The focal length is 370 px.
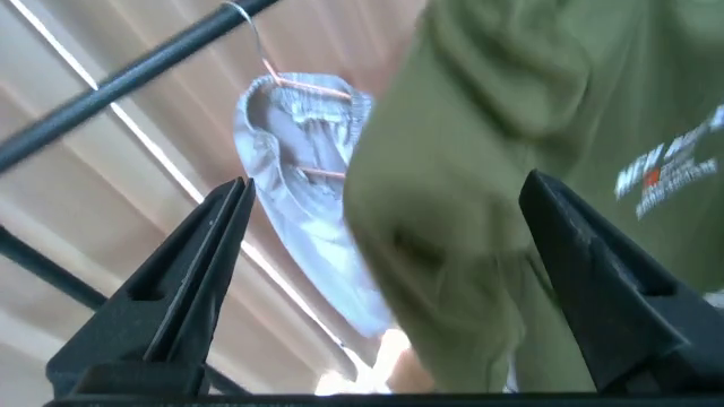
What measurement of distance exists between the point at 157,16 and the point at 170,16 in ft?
0.052

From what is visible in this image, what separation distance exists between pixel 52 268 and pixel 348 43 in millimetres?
520

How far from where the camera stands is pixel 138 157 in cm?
57.3

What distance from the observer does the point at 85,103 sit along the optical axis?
339 mm

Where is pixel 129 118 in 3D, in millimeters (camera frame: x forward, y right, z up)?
(552, -345, 126)

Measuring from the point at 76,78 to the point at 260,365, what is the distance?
743 millimetres

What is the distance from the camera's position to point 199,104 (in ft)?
1.907

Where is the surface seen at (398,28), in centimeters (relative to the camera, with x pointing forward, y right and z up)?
(65.3, 7.2, 30.8)

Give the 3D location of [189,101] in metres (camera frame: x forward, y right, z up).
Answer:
(0.573, -0.263, 0.157)

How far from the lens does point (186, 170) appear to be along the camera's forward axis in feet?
2.033

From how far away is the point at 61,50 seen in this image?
0.485 m

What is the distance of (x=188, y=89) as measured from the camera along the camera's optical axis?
569mm

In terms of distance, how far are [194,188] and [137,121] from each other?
138 millimetres

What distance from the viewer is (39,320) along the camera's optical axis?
0.617m

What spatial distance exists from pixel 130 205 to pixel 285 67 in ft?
1.115

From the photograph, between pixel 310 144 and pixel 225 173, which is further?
pixel 225 173

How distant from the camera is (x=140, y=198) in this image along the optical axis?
60.0 centimetres

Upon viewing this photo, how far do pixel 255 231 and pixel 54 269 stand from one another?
1.407 ft

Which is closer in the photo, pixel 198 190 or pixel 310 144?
pixel 310 144

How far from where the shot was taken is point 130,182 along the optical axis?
583 millimetres
